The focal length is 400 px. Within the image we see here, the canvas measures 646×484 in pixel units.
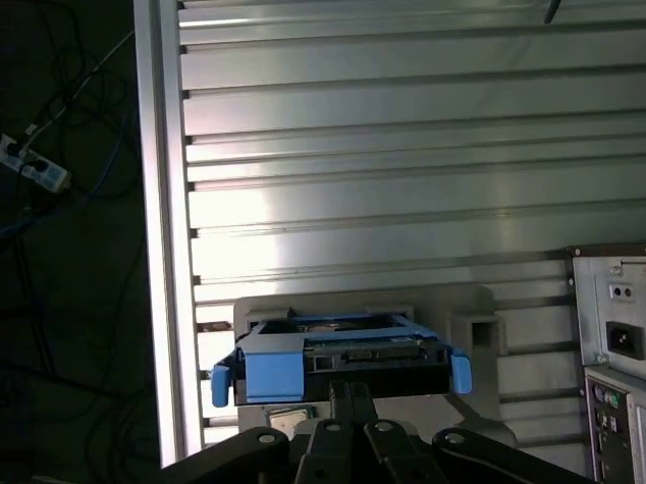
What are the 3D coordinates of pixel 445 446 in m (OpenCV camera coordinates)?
(0.032, 0.053, 0.103)

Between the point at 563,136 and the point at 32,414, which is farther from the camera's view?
the point at 32,414

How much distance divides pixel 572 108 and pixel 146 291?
3.601 ft

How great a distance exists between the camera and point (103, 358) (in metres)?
1.128

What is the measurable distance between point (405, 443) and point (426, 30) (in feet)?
1.158

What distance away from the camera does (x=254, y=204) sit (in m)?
0.343

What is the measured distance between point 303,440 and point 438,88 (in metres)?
0.322

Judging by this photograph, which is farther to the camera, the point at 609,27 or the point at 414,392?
the point at 609,27

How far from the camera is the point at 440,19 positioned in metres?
0.354

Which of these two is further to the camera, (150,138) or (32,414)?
(32,414)

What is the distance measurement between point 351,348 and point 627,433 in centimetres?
24.9

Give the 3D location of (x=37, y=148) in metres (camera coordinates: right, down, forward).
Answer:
(-0.818, -0.268, 1.145)

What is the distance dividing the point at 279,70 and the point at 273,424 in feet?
0.960

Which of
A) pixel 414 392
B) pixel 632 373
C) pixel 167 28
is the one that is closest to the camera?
pixel 414 392

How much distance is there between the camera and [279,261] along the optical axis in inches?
13.44

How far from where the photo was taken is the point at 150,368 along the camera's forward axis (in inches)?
44.60

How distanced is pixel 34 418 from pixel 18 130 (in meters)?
0.818

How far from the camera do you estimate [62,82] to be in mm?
1158

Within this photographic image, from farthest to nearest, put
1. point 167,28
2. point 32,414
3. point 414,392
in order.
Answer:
point 32,414
point 167,28
point 414,392

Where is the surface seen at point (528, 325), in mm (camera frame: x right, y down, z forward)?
(177, 72, 344)

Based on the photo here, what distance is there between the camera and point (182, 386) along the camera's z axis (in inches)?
13.22

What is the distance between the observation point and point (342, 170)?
34.6cm

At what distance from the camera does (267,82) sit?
34.7 cm
